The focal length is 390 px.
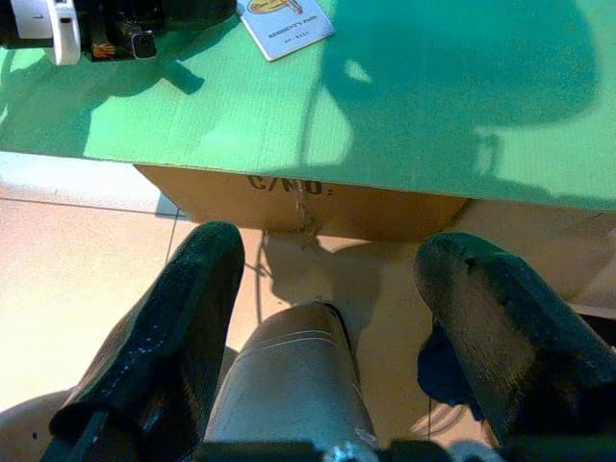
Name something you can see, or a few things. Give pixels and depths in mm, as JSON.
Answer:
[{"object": "cardboard box", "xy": [308, 203], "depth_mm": 616}, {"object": "tiled floor", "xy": [67, 260], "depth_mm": 801}]

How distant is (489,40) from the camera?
0.861ft

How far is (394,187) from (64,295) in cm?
78.8

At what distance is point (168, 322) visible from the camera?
0.201 feet

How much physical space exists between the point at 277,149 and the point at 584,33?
0.224 meters

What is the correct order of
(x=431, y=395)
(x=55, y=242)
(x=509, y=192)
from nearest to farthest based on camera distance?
(x=509, y=192), (x=431, y=395), (x=55, y=242)

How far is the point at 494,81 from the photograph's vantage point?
0.253 metres

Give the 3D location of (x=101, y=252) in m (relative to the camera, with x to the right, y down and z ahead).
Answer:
(-0.421, 0.061, 0.795)

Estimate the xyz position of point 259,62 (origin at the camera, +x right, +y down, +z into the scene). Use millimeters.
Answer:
(-32, -111, 266)

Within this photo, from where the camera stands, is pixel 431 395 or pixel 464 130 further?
pixel 431 395

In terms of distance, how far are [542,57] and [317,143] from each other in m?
0.165

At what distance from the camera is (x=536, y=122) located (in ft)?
0.806

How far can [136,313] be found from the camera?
66mm

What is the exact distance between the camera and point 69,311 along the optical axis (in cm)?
77.1

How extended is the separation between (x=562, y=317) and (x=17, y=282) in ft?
3.236

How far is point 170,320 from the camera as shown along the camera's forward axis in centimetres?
6.2

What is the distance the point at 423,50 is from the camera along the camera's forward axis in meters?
0.262

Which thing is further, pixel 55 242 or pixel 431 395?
pixel 55 242
